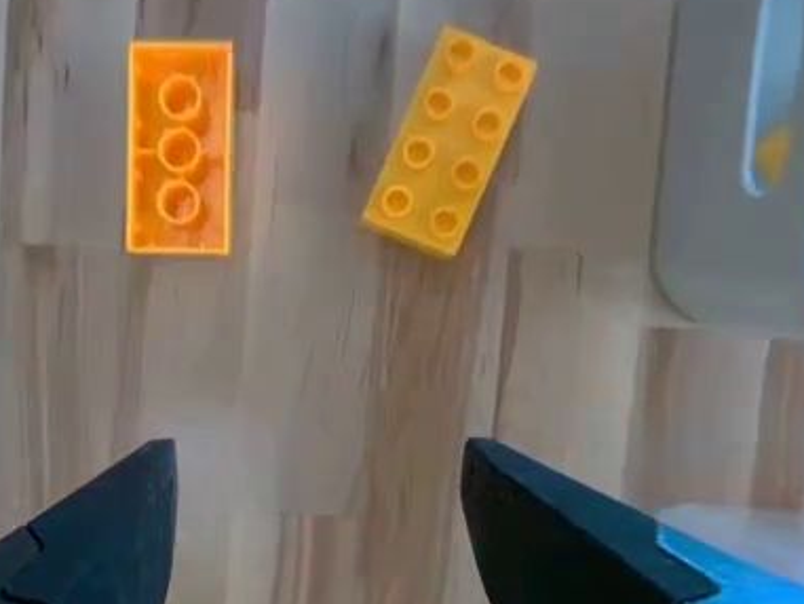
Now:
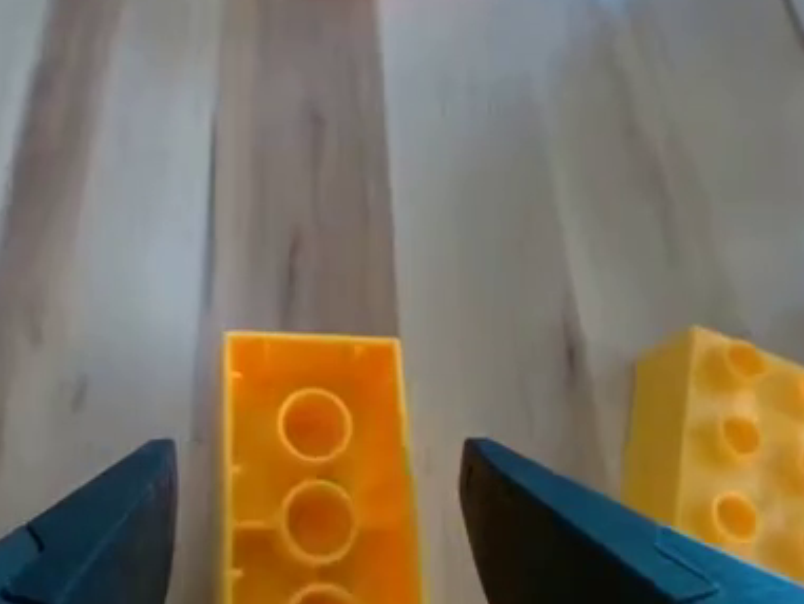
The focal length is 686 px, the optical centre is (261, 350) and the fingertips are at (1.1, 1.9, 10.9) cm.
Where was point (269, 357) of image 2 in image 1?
[156, 55]
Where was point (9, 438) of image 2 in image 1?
[31, 110]
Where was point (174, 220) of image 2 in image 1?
out of view
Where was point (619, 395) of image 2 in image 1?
[411, 73]
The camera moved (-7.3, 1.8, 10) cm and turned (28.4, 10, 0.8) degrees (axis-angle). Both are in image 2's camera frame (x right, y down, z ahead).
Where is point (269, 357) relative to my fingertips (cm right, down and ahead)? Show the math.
Same point in image 1: (156, 55)
Lens distortion: small
Corrected for the turn = (156, 55) rotated by (-28.4, -10, -0.8) degrees = (39, 410)
Parallax in x = 39 − 269 = -230 px
Pixels from centre = 39 − 261 = -222 px
Depth = (focal length × move right − pixels from centre × move ahead) ÷ parallax = (686 × (-7.3) − (-222) × 10) ÷ (-230) = (-5007.8 − (-2220)) ÷ (-230) = -2787.8 ÷ (-230) = 12.1 cm
Right of the camera = (x − centre x) × depth ÷ focal length = (269 − 261) × 12.1 ÷ 686 = 0.1 cm
Down from the camera = (y − centre y) × depth ÷ focal length = (357 − 350) × 12.1 ÷ 686 = 0.1 cm
From the fingertips = (right, down, depth) − fingertips = (0.1, 0.1, 12.1) − (1.1, 1.9, 10.9) = (-1.0, -1.8, 1.2) cm
Between the fingers? no
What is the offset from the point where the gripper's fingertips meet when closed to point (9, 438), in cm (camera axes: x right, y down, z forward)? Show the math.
Same point in image 1: (31, 110)
Lens distortion: small
Corrected for the turn = (31, 110) rotated by (-28.4, -10, -0.8) degrees = (-101, 461)
Parallax in x = -101 − 9 = -110 px
Pixels from centre = -101 − 261 = -362 px
Depth = (focal length × move right − pixels from centre × move ahead) ÷ parallax = (686 × (-7.3) − (-362) × 10) ÷ (-110) = (-5007.8 − (-3620)) ÷ (-110) = -1387.8 ÷ (-110) = 12.6 cm
Right of the camera = (x − centre x) × depth ÷ focal length = (9 − 261) × 12.6 ÷ 686 = -4.6 cm
Down from the camera = (y − centre y) × depth ÷ focal length = (438 − 350) × 12.6 ÷ 686 = 1.6 cm
From the fingertips = (right, down, depth) − fingertips = (-4.6, 1.6, 12.6) − (1.1, 1.9, 10.9) = (-5.7, -0.3, 1.7) cm
Between the fingers? no
